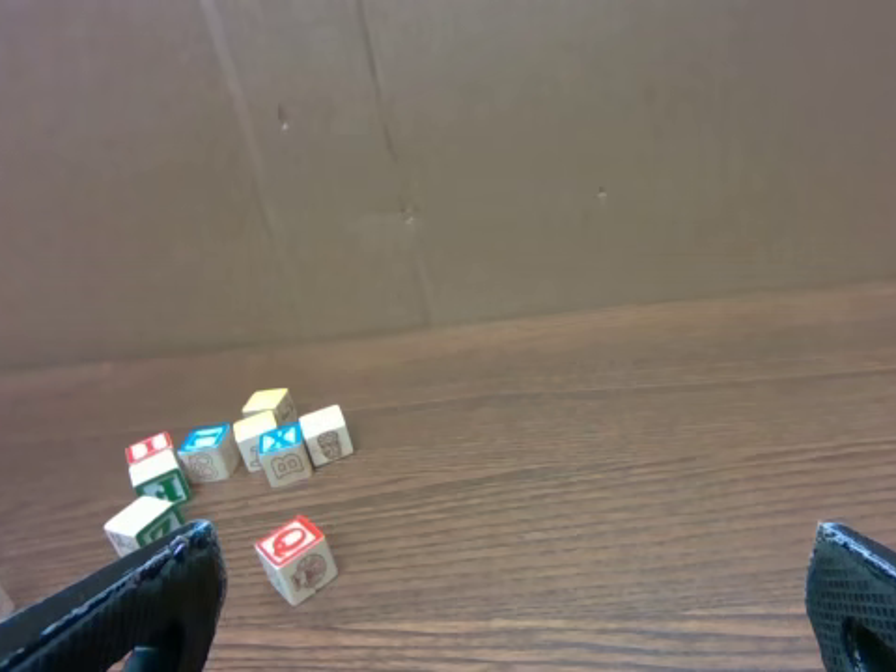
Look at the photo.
Operator: What distance is the red-lettered block located at [295, 549] from the camera at, in m?
Robot: 0.333 metres
Operator: Tell me whether the red-lettered block located at [295, 549] is left or right of the end effector.
Robot: left
Operator: sideways move needed to align with the pale shell block located at [323, 426], in m?
Robot: 0.141 metres to the left
Operator: How far must the jaws travel forward to reach the level of the pale shell block located at [323, 426], in m?
Robot: 0.305 metres
